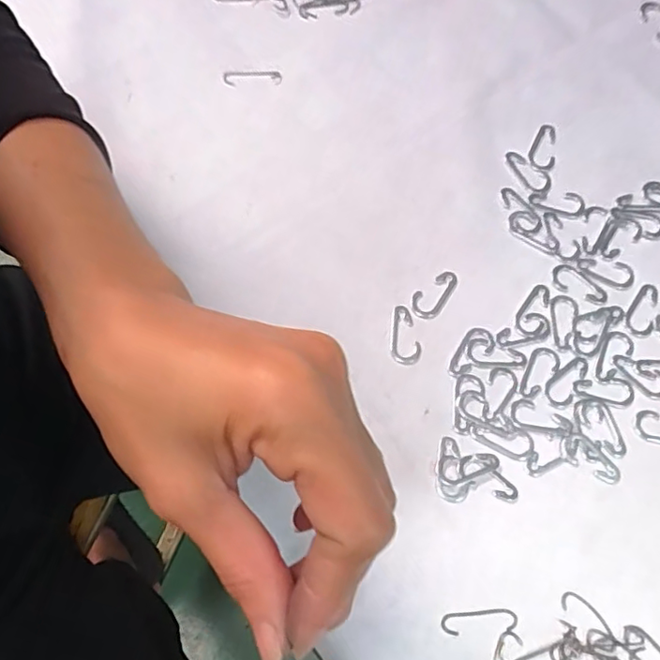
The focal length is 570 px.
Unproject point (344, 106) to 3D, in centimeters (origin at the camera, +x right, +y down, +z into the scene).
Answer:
(0.8, -15.2, 42.9)

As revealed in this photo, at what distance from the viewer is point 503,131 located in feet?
1.390

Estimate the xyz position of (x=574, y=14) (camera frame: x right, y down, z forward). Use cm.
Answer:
(17.1, -22.0, 46.4)

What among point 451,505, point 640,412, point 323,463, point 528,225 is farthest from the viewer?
point 528,225

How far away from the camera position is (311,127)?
0.422 m

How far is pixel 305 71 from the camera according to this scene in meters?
0.438

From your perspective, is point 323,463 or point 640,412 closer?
point 323,463

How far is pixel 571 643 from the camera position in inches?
11.88

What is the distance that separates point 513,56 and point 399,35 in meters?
0.082

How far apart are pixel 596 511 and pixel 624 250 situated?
17.0cm

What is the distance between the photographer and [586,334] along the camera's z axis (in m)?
0.375

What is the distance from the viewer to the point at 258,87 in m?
0.426

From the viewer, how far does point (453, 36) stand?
0.452 metres

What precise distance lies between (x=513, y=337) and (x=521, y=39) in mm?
231

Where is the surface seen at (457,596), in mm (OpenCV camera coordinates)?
(69, 148, 306)

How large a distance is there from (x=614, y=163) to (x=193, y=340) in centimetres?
36.7

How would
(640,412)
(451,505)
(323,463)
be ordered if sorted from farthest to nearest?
(640,412) > (451,505) > (323,463)

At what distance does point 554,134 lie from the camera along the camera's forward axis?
1.406ft

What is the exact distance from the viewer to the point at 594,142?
42.8 cm

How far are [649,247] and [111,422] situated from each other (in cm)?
37.0

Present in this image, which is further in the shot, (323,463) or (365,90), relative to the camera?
(365,90)

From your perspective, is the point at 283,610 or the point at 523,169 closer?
the point at 283,610

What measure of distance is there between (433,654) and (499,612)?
0.043m
